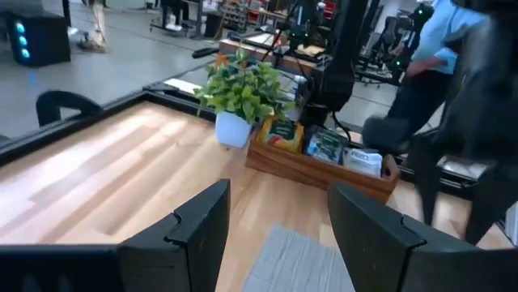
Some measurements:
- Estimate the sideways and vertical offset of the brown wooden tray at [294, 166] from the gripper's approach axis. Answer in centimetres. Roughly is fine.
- It's 4 centimeters right and 12 centimeters down in the gripper's frame.
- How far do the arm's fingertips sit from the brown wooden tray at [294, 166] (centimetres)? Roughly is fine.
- Something like 32 centimeters.
